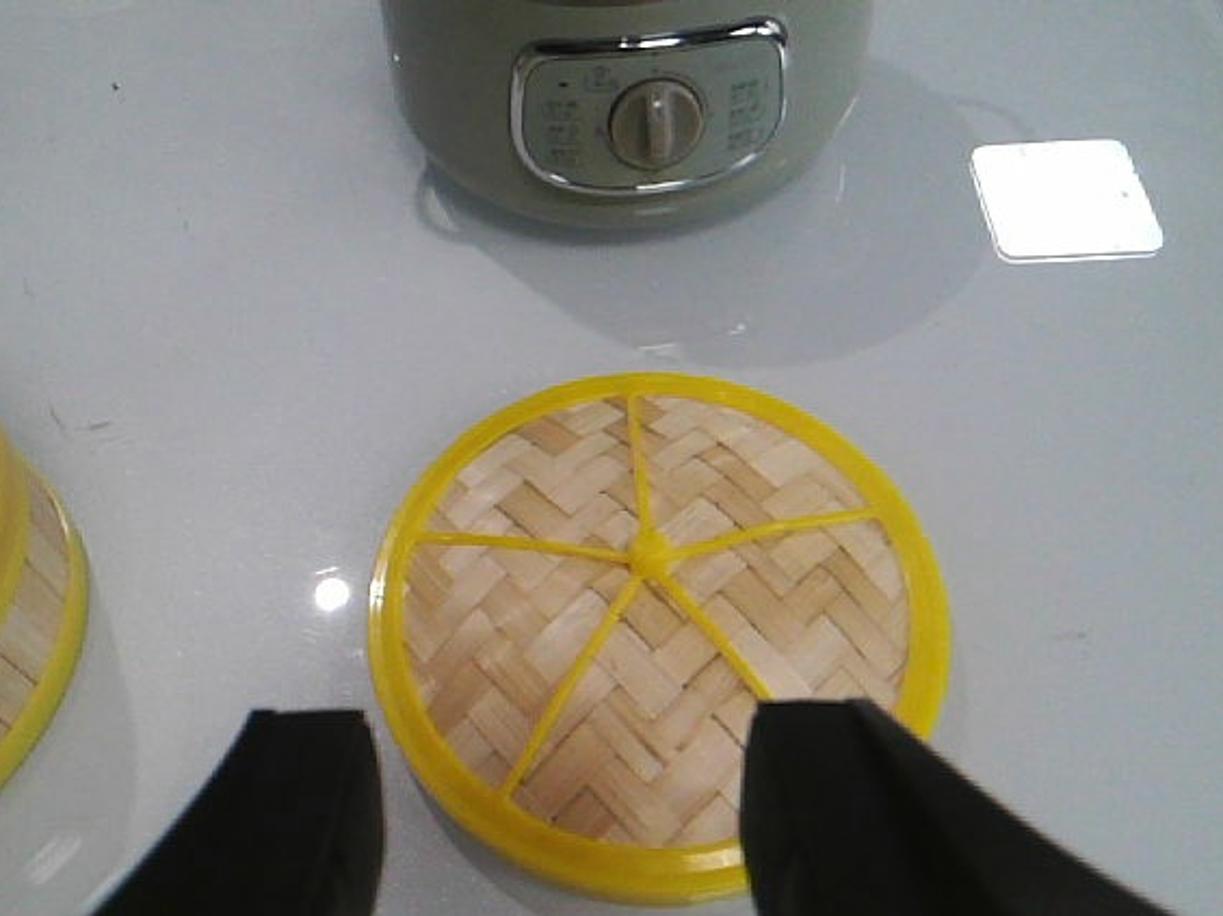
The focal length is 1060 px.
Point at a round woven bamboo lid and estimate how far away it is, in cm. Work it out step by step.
Location: (639, 557)
Edge pixels: (439, 802), (852, 448)
Span in the image = √((852 - 439)² + (802 - 448)²) = 544 px
Physical span ≈ 21.7 cm
Distance = focal length · physical span / span in the image = 1060 · 21.7 / 544 = 42.3 cm
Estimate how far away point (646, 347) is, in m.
0.508
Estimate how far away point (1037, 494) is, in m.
0.447
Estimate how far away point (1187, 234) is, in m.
0.523
